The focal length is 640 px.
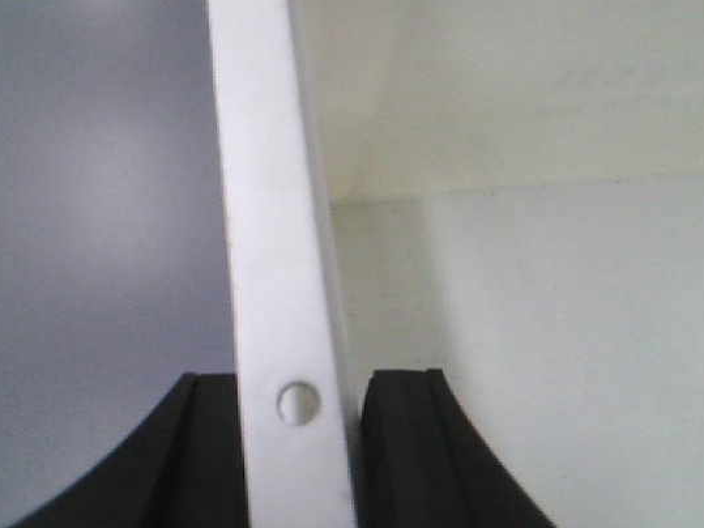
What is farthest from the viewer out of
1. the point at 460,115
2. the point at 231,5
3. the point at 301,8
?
the point at 460,115

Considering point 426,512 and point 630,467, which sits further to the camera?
point 630,467

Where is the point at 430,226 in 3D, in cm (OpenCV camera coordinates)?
(4.1, -2.0, 34.2)

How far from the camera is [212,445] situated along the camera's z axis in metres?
0.092

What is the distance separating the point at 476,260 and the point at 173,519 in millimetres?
267

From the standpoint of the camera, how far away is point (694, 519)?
1.019 ft

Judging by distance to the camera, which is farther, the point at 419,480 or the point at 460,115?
the point at 460,115

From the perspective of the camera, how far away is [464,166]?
0.315 m

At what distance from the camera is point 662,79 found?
27.6cm

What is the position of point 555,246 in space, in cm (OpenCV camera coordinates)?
(10.2, -0.9, 33.2)

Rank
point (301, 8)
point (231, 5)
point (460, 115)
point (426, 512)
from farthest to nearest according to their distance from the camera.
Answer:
1. point (460, 115)
2. point (301, 8)
3. point (231, 5)
4. point (426, 512)

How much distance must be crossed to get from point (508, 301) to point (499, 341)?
0.021 m

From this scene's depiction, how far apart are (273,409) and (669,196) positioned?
0.334 metres

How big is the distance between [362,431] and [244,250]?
33mm

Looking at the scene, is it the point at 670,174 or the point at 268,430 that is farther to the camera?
the point at 670,174

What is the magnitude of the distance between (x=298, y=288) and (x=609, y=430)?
0.253 meters

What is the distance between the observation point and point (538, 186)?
34.2cm

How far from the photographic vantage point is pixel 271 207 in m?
0.100

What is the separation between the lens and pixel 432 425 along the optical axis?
94mm

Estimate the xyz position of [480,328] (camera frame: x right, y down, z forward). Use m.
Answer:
(0.061, 0.031, 0.316)

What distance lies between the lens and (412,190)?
32.9 cm

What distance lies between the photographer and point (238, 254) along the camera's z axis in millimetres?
97

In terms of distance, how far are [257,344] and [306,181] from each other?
28 millimetres
